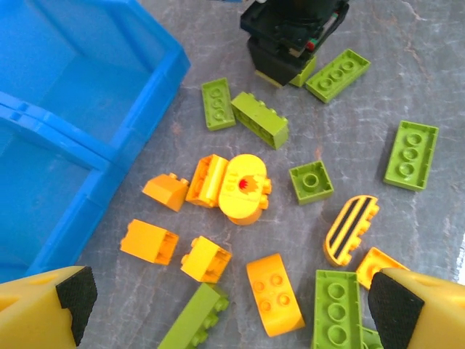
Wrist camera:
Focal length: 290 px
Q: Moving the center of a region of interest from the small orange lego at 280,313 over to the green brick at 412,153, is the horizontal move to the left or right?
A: right
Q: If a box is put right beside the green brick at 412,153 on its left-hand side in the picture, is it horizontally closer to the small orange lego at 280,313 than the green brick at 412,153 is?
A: yes
